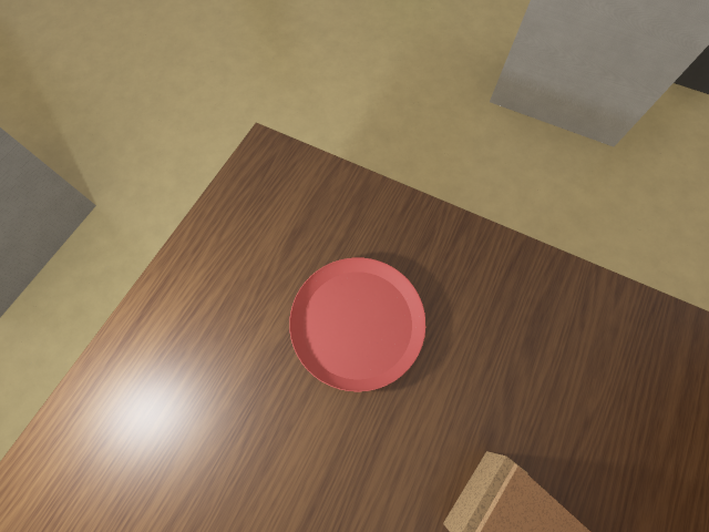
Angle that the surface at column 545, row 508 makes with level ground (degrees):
25
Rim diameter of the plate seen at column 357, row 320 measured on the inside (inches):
9.3
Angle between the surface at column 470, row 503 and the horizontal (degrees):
90
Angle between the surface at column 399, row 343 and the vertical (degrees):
90
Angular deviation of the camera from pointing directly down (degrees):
22
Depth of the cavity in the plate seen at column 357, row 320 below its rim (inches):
0.8
